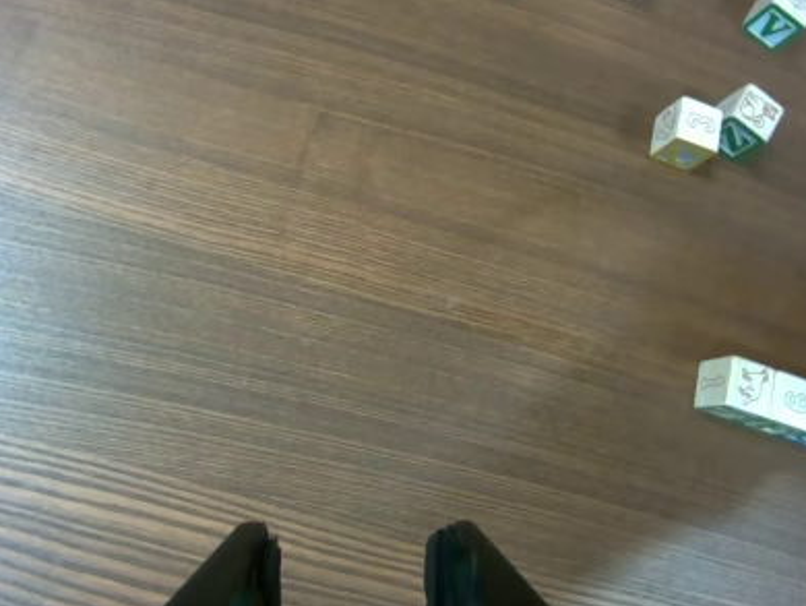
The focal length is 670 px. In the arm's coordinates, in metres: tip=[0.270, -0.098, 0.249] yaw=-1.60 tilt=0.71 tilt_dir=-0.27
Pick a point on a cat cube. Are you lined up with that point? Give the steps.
Cat cube: at (759, 398)
Going straight down, the gripper lands at: (258, 496)
Offset right in the picture ~ 0.279 m
Offset up in the picture ~ 0.056 m
Picture right, in the arm's axes = (cos(yaw), sin(yaw)) = (cos(-1.60), sin(-1.60)) = (-0.029, -1.000)
Picture up, in the arm's axes = (-sin(yaw), cos(yaw)) = (1.000, -0.029)
Move = offset right * picture right + offset up * picture up = 0.279 * (-0.029, -1.000) + 0.056 * (1.000, -0.029) = (0.048, -0.281) m
New position = tip + move = (0.270, -0.098) + (0.048, -0.281) = (0.318, -0.379) m
Length of the move = sqrt(0.048**2 + (-0.281)**2) = 0.285 m
Lined up (within 0.02 m)? 0.285 >= 0.02, so no
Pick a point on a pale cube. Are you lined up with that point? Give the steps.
Pale cube: at (755, 112)
Going straight down, the gripper lands at: (258, 496)
Offset right in the picture ~ 0.300 m
Offset up in the picture ~ 0.239 m
Picture right, in the arm's axes = (cos(yaw), sin(yaw)) = (cos(-1.60), sin(-1.60)) = (-0.029, -1.000)
Picture up, in the arm's axes = (-sin(yaw), cos(yaw)) = (1.000, -0.029)
Move = offset right * picture right + offset up * picture up = 0.300 * (-0.029, -1.000) + 0.239 * (1.000, -0.029) = (0.230, -0.307) m
New position = tip + move = (0.270, -0.098) + (0.230, -0.307) = (0.500, -0.405) m
Length of the move = sqrt(0.230**2 + (-0.307)**2) = 0.384 m
Lined up (within 0.02 m)? 0.384 >= 0.02, so no
